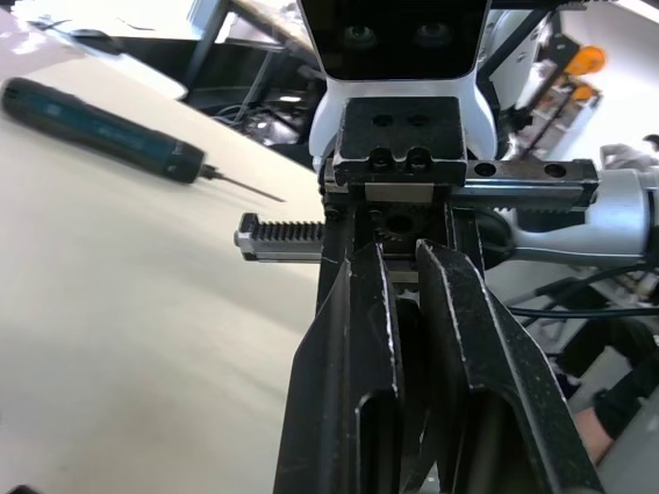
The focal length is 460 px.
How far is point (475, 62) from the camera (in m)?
0.117
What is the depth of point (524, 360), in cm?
6.4
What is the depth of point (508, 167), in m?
0.131
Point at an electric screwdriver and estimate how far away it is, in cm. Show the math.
Location: (104, 129)
Edge pixels: (134, 165), (148, 129)
Apparent span = √((148 - 134)² + (165 - 129)²) = 39 px
Actual span ≈ 3.5 cm
Distance = focal length · actual span / apparent span = 460 · 3.5 / 39 = 41.3 cm
